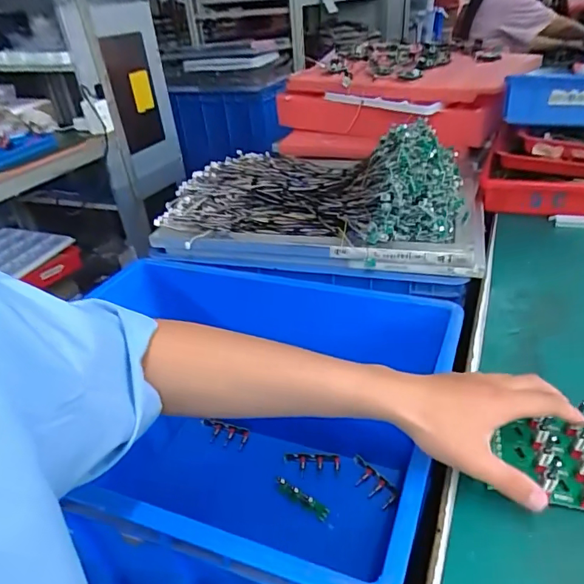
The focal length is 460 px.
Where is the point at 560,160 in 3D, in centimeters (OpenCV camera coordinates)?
(45.5, -21.9, 78.9)

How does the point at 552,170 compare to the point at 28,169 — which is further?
the point at 28,169

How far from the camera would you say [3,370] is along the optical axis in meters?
0.22

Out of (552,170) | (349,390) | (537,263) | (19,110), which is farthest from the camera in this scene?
(19,110)

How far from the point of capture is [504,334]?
0.55 meters

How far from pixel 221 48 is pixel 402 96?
1642 millimetres

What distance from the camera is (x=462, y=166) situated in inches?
41.59

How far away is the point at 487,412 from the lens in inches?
13.71

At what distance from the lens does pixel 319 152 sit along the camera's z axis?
123.3 centimetres

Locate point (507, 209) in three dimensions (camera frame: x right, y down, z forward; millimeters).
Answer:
(388, -145, 833)

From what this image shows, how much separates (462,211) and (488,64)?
1.896 ft

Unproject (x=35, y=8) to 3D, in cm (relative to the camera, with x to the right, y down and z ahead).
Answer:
(-79.5, -87.4, 160.1)

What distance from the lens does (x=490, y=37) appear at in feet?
7.83

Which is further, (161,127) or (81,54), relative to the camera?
(161,127)

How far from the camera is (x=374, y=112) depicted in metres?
1.10

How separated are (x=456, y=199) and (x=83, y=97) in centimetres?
126.0

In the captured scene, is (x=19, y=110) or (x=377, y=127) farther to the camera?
(x=19, y=110)

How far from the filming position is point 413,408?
1.151 ft

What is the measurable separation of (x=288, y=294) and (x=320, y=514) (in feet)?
1.23

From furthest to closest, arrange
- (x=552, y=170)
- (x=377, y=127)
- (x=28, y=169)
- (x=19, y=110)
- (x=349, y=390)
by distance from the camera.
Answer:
(x=19, y=110)
(x=28, y=169)
(x=377, y=127)
(x=552, y=170)
(x=349, y=390)

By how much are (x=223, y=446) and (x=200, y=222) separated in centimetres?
44.2

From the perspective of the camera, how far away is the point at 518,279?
2.099 feet

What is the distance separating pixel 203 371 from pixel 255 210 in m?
0.53
